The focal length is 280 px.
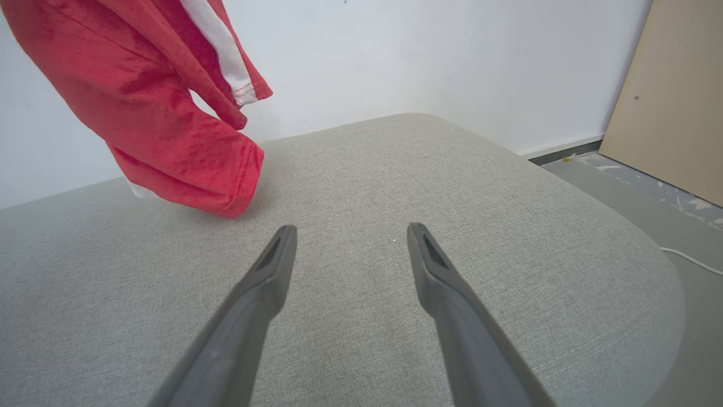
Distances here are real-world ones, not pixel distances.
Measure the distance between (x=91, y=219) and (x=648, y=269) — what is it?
59.2cm

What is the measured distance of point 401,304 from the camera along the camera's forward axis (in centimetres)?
21.8

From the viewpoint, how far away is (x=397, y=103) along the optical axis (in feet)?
2.355

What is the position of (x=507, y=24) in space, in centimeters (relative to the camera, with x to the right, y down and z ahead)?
(36.4, -50.8, 67.9)

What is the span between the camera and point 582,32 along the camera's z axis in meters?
0.740

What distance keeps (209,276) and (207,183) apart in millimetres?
83

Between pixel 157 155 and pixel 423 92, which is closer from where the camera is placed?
pixel 157 155

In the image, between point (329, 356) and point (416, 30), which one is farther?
point (416, 30)

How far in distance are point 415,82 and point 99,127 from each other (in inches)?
26.32

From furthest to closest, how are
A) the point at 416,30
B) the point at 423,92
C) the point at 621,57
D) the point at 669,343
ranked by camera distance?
1. the point at 621,57
2. the point at 423,92
3. the point at 416,30
4. the point at 669,343

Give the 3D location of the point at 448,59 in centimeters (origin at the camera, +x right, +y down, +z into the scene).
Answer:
(21.5, -42.1, 69.1)

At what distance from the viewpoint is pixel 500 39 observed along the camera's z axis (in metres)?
0.695

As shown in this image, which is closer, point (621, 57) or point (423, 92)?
point (423, 92)

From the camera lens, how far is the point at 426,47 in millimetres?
662

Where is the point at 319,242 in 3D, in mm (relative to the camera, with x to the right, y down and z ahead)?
(-42, 16, 264)

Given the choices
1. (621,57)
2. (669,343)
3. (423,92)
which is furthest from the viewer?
(621,57)

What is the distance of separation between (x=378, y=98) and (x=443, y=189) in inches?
18.79

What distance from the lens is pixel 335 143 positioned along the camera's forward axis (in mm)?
445

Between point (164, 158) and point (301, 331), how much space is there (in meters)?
0.182

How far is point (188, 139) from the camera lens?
232 millimetres

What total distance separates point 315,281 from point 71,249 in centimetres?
27.5

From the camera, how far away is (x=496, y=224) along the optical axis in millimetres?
271

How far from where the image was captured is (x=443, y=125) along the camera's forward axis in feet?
1.667
